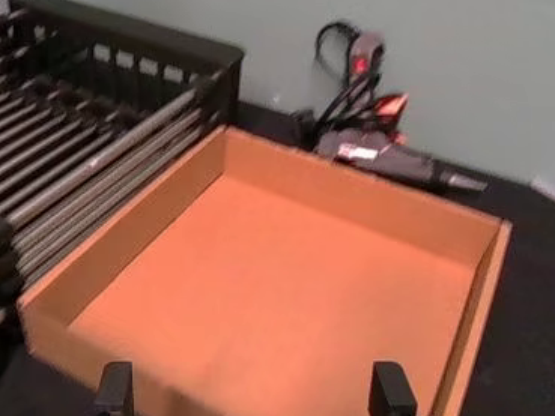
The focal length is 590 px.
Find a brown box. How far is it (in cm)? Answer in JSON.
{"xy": [269, 269], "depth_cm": 36.9}
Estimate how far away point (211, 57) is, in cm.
41.1
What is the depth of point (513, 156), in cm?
45.2
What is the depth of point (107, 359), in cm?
27.3
